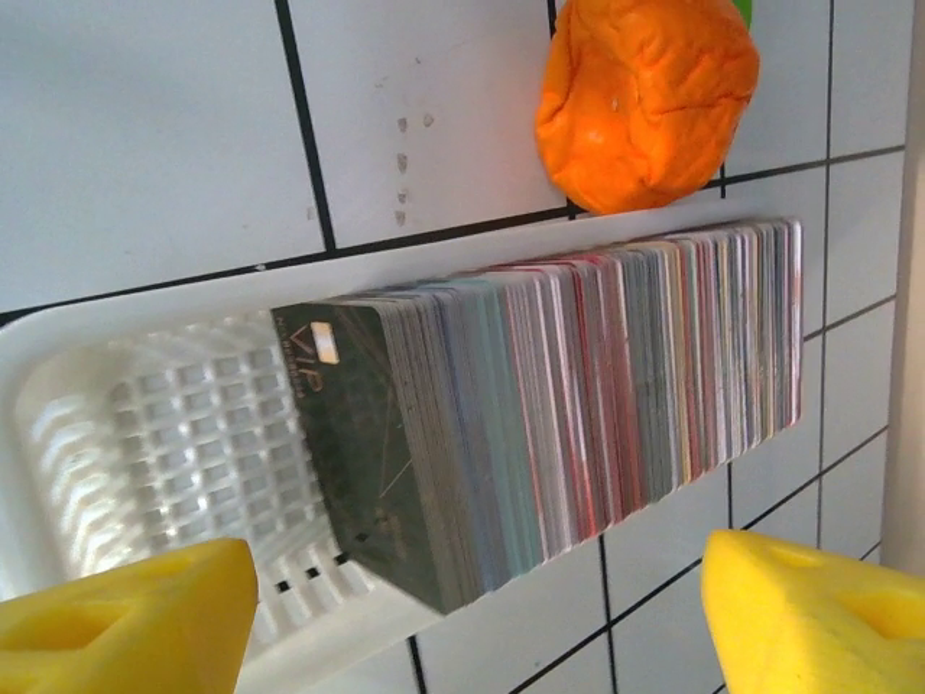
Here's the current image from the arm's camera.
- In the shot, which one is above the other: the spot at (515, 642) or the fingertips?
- the fingertips
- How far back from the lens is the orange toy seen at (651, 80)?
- 16.3 centimetres
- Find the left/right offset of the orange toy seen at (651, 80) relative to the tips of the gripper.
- 5.2 centimetres right
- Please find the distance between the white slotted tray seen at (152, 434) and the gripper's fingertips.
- 10.8 centimetres
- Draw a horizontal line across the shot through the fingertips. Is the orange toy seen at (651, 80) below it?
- no
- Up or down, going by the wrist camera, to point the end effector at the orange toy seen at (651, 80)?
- up
